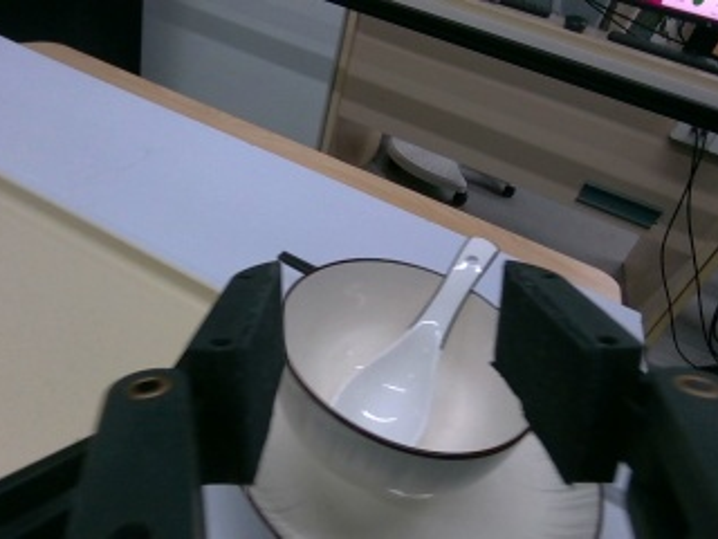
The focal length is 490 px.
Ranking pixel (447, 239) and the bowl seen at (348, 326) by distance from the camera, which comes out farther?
pixel (447, 239)
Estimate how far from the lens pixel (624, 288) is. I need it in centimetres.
167.7
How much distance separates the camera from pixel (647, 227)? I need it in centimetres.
127.2
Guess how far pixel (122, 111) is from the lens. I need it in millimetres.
491
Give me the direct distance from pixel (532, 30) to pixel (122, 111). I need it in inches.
36.5
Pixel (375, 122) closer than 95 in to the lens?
yes
